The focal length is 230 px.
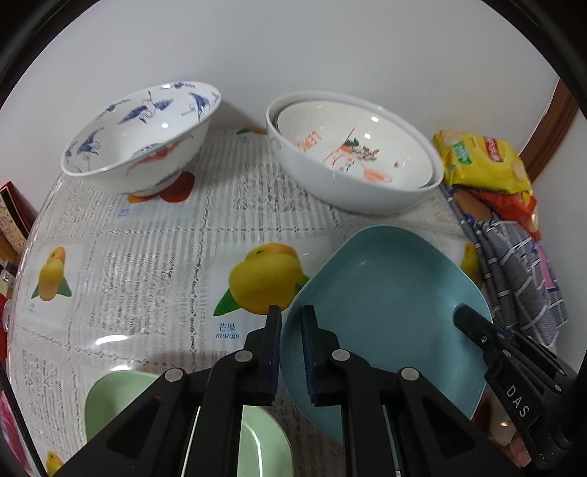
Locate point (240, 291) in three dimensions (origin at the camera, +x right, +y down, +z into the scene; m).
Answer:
(-0.036, 0.026, 0.161)

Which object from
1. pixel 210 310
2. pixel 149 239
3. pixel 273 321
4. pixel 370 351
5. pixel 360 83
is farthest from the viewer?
pixel 360 83

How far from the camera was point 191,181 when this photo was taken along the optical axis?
0.723 feet

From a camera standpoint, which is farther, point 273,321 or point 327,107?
point 327,107

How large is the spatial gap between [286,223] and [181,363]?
0.148 meters

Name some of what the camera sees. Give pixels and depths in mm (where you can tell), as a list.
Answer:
- teal plate (385, 294): 144 mm
- blue-and-white patterned bowl (143, 136): 214 mm
- fruit-print lace tablecloth (154, 257)
- pale green plate (110, 400)

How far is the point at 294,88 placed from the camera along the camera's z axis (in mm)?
241

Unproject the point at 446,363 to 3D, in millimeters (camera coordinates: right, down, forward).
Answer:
(114, 79, 121)

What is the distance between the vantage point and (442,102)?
0.242 metres

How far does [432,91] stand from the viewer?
0.230 m

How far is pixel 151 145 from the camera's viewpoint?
0.220 meters

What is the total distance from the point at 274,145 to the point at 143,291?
16.6 cm

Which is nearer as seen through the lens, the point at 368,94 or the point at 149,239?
the point at 149,239

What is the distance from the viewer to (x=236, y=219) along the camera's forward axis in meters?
0.200

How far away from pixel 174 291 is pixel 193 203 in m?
0.092

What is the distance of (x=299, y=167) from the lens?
171mm

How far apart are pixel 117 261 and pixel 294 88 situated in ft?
0.954

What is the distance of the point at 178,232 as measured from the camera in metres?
0.186
